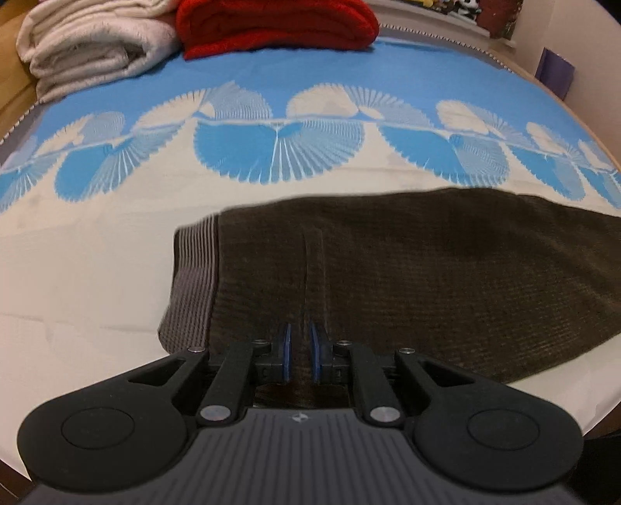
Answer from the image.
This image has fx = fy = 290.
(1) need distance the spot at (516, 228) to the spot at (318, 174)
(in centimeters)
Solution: 26.9 cm
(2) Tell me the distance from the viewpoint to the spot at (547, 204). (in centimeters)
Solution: 32.0 cm
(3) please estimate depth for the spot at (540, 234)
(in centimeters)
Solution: 29.3 cm
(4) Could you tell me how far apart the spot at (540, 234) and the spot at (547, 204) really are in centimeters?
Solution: 7.9 cm
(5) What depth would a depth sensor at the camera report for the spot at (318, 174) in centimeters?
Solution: 36.0 cm
